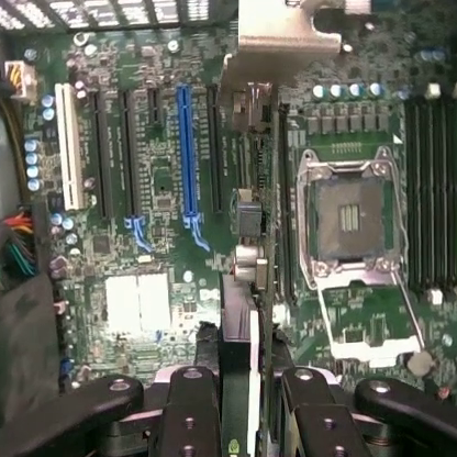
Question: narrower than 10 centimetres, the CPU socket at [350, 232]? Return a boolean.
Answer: true

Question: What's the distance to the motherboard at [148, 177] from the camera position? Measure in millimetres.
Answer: roughly 313 millimetres

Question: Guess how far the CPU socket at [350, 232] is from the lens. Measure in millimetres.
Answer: roughly 319 millimetres

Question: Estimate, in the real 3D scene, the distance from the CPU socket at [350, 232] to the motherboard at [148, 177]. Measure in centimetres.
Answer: roughly 15.4 centimetres

